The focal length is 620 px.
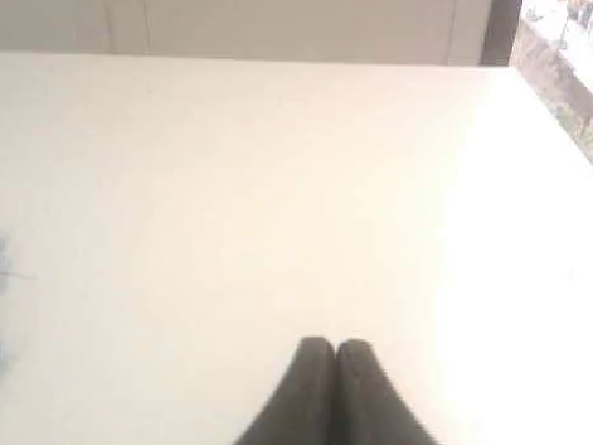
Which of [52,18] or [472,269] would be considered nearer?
[472,269]

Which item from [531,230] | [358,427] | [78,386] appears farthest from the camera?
[531,230]

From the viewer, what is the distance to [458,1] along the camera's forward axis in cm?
81.1

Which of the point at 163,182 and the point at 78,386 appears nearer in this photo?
the point at 78,386

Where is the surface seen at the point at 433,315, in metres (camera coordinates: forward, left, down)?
(0.366, -0.082, 0.056)

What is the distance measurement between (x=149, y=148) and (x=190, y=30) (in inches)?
13.11

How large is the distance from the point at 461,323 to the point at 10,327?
253 millimetres

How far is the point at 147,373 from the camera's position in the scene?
1.070 ft

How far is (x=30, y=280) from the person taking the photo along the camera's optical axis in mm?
383

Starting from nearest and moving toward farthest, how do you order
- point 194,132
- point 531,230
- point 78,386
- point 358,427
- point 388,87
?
point 358,427 < point 78,386 < point 531,230 < point 194,132 < point 388,87

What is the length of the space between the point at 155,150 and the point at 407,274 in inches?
9.56

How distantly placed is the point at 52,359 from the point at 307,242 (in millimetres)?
171

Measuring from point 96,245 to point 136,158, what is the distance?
11.8cm

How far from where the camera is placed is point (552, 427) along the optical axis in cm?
30.3

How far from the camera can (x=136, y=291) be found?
14.87 inches

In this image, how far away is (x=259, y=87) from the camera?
639 mm

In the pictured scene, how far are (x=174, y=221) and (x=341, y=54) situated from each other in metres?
0.48

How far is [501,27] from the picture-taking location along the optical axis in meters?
0.84

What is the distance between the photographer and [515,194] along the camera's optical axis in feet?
1.59

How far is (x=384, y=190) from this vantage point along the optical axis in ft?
1.58

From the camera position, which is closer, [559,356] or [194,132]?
[559,356]

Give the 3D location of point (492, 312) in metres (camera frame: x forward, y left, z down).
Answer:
(0.371, -0.119, 0.054)

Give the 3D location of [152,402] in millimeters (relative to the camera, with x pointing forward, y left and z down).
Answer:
(311, 70, 88)
